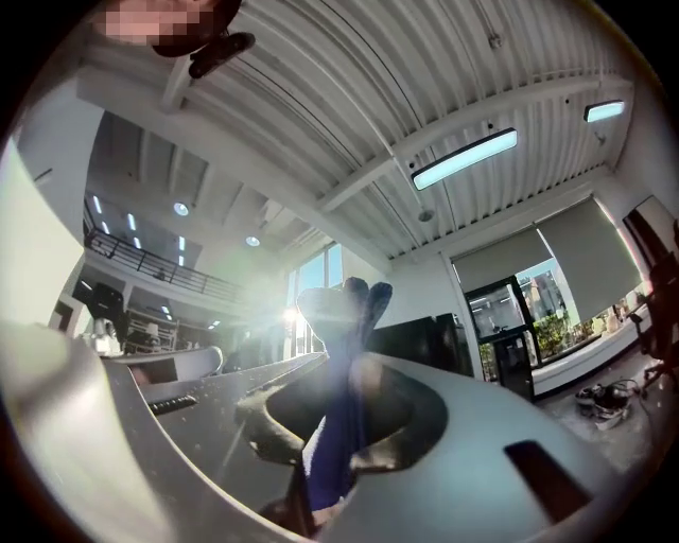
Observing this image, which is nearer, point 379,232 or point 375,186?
point 375,186

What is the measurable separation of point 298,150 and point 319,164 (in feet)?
0.893

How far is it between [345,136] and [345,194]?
1.952 ft

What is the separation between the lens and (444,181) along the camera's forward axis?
1.697 meters

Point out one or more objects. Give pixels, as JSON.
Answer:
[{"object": "fabric", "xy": [341, 329]}]

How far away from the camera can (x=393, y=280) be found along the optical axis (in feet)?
10.517

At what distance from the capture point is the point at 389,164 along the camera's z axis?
1.336m

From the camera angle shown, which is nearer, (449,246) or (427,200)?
(427,200)

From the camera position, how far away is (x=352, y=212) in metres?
2.143

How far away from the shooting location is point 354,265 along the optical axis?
4.006 metres

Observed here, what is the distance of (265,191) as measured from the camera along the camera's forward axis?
1450 millimetres

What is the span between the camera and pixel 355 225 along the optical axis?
2356mm

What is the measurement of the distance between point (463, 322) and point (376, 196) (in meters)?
2.317

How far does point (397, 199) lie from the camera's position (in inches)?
78.14

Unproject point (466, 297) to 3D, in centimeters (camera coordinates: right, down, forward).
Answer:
(206.1, 40.2, 233.0)

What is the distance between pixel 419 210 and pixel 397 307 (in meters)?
1.765

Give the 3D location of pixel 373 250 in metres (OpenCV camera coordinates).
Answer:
(0.513, -0.401, 2.757)

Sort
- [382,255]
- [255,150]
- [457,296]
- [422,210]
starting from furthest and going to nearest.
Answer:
[382,255] > [457,296] > [422,210] > [255,150]
